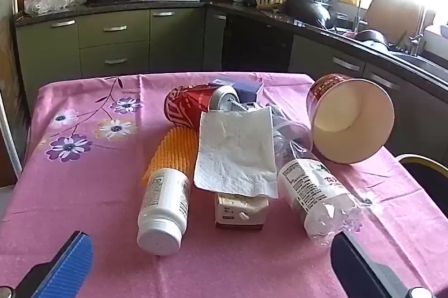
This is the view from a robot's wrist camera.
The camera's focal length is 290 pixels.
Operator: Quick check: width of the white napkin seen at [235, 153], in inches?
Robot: 3.5 inches
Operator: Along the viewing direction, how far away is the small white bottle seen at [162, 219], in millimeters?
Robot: 250 millimeters
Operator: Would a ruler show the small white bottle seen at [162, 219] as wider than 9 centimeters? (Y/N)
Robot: N
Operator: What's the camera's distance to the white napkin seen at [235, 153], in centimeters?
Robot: 33.6 centimeters
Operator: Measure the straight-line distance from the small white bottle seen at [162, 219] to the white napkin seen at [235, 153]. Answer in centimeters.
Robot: 12.7 centimeters
